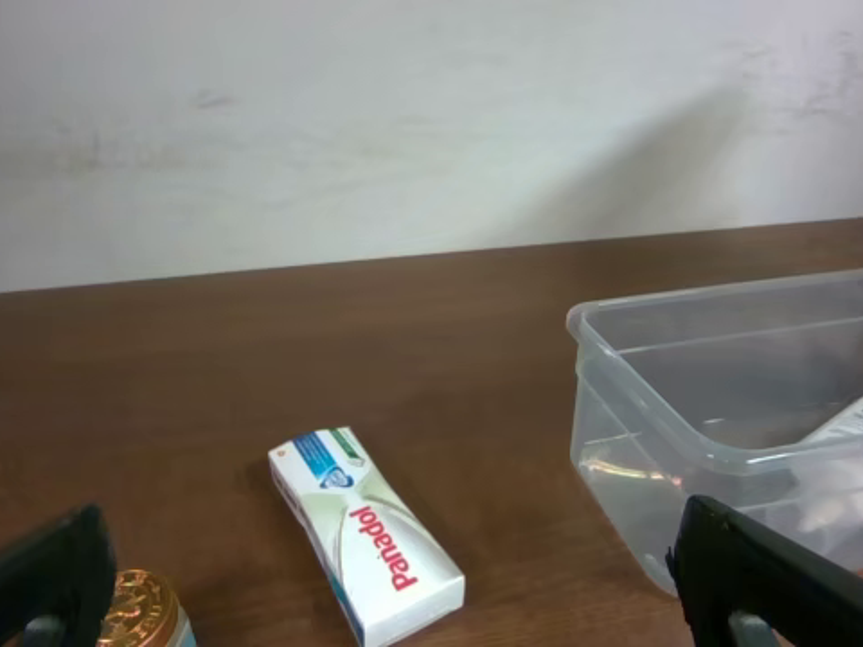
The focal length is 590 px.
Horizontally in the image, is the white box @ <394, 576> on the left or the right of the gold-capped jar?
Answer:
right
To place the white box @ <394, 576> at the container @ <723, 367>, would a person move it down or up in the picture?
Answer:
up
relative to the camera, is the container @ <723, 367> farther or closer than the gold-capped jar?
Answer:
farther
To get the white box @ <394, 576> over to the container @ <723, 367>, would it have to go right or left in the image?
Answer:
right
